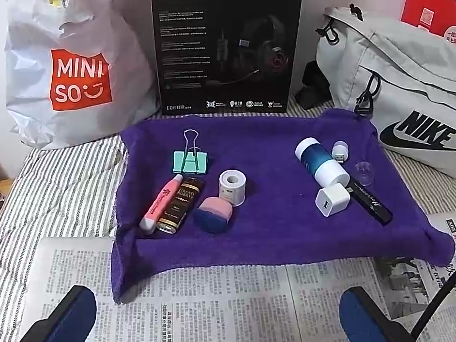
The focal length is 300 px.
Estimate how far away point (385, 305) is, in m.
0.252
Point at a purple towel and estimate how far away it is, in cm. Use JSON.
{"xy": [271, 227], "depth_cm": 31.5}
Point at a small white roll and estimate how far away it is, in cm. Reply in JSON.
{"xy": [233, 186], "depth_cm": 31.4}
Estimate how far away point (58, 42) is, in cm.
26.0
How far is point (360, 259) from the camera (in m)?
0.290
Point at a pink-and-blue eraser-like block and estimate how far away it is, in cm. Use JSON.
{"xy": [215, 214], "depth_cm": 30.3}
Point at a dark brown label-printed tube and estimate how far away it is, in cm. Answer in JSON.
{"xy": [179, 204], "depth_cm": 32.3}
